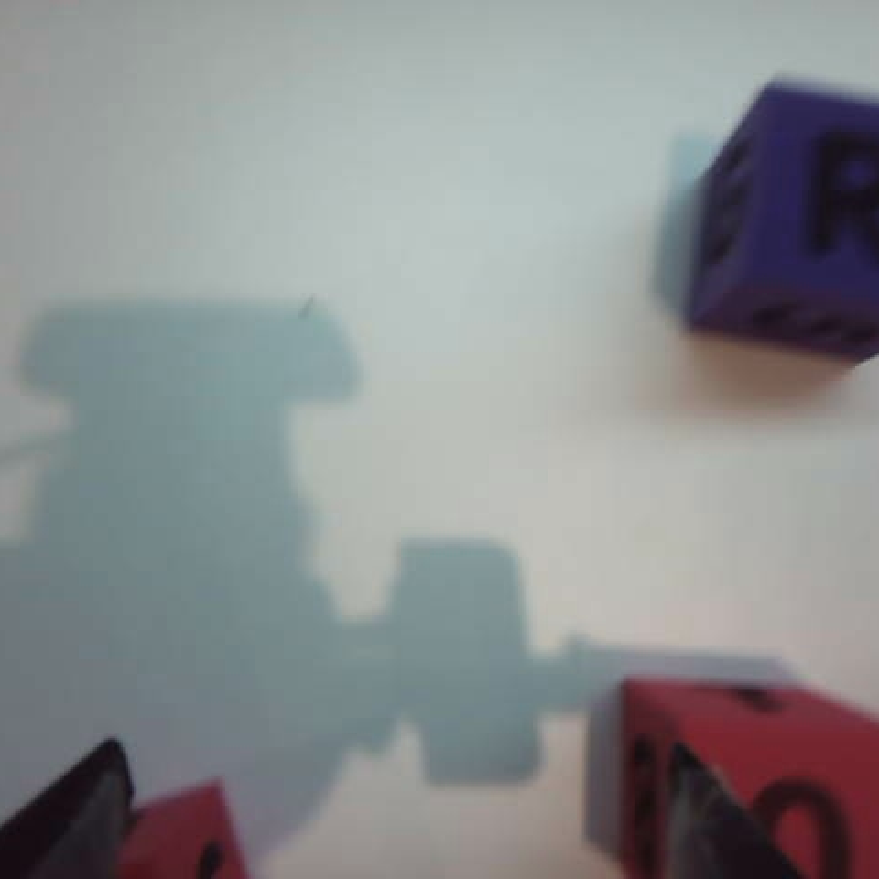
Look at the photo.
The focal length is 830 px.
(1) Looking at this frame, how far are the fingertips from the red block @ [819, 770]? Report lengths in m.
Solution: 0.115 m
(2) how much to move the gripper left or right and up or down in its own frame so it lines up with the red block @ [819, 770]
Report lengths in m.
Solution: 0.079 m to the right, 0.063 m down
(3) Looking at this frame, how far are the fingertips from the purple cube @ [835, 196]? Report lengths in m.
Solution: 0.159 m
